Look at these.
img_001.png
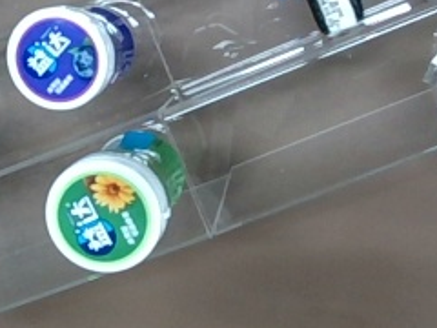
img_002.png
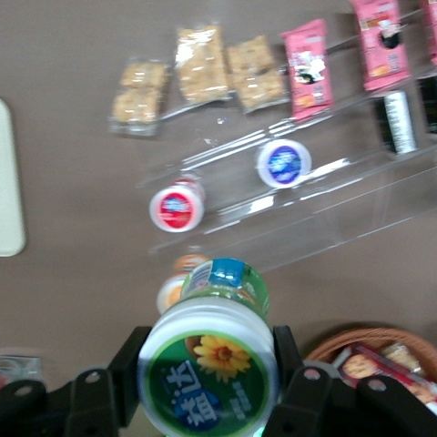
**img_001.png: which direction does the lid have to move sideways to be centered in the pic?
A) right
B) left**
A) right

